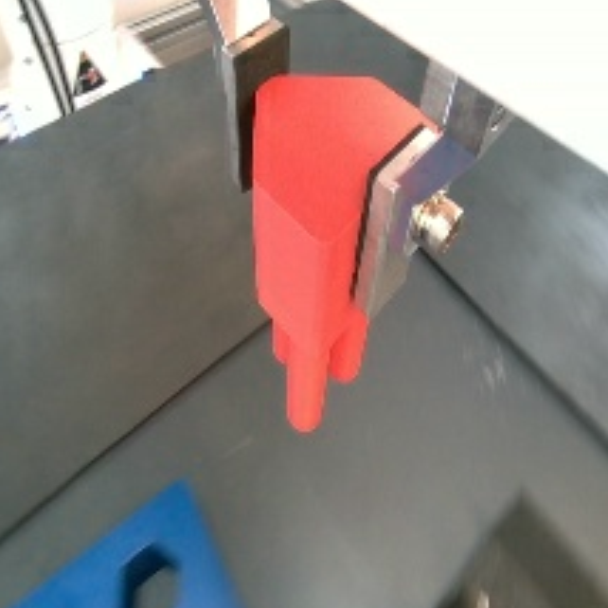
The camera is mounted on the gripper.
range delta the surface at (x=214, y=345) minus the surface at (x=237, y=95): 11.7 in
sensor-to-surface at (x=92, y=370) distance: 14.9 in
estimated 3D distance, the surface at (x=424, y=555) to the surface at (x=237, y=95): 13.3 in
